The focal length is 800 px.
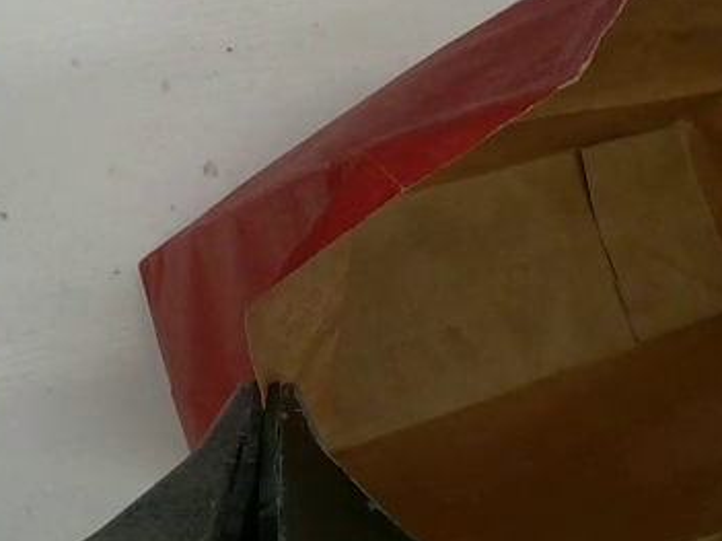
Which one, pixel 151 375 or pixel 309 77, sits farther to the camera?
pixel 309 77

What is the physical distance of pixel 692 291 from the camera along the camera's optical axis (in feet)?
1.37

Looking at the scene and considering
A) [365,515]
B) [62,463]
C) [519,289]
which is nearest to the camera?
[365,515]

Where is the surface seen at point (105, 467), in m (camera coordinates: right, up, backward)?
(-0.115, -0.089, -0.354)

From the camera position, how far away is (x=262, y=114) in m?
0.40

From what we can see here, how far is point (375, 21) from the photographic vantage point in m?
0.42

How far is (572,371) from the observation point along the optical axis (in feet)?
1.29

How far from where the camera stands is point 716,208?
0.42 metres

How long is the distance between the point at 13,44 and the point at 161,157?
0.09 meters

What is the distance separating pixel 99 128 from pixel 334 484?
12.44 inches

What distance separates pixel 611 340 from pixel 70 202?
0.27m

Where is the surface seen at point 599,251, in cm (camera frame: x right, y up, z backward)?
(11.9, 0.9, -40.8)

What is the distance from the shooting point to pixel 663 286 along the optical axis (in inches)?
16.28

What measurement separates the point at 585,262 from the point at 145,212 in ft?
0.71

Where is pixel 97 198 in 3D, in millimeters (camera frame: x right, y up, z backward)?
(-123, 34, -368)

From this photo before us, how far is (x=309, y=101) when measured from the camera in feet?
1.33

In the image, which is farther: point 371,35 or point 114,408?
point 371,35

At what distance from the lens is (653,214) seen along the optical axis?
0.42 m

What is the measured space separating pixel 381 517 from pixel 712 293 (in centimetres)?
38.0

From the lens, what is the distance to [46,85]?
1.206 ft

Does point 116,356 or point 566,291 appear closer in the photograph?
point 116,356

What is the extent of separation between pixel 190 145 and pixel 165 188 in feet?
0.08

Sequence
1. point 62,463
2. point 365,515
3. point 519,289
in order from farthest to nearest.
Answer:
1. point 519,289
2. point 62,463
3. point 365,515
